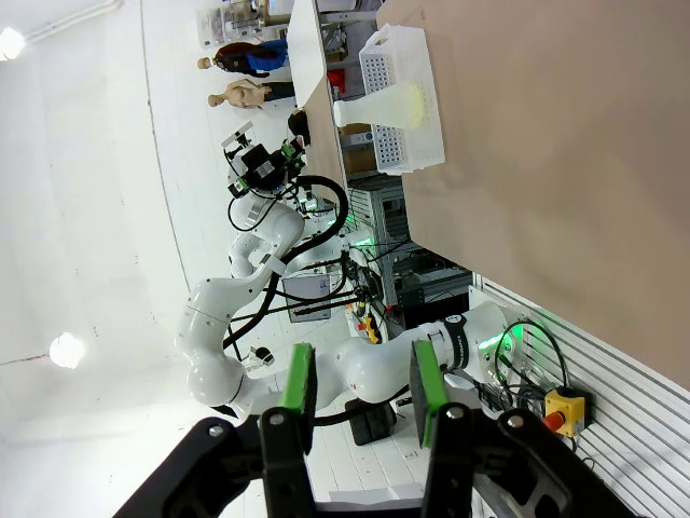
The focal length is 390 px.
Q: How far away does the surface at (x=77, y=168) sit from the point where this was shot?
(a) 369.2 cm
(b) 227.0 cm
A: (a) 369.2 cm
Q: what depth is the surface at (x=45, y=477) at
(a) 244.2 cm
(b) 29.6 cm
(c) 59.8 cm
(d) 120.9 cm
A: (a) 244.2 cm
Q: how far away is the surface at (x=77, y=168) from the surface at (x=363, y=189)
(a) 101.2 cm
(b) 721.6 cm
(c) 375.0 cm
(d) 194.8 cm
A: (c) 375.0 cm
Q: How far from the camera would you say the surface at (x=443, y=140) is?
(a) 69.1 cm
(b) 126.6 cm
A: (a) 69.1 cm
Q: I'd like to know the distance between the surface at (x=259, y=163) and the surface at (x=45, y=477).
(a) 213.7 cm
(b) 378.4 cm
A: (b) 378.4 cm
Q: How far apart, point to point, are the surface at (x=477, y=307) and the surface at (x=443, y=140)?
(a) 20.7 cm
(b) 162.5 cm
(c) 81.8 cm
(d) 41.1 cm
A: (d) 41.1 cm
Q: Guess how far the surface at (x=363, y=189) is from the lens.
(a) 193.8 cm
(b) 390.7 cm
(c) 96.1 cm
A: (a) 193.8 cm
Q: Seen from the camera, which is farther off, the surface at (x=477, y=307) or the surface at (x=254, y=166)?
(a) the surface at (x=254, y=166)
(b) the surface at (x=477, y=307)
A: (b) the surface at (x=477, y=307)
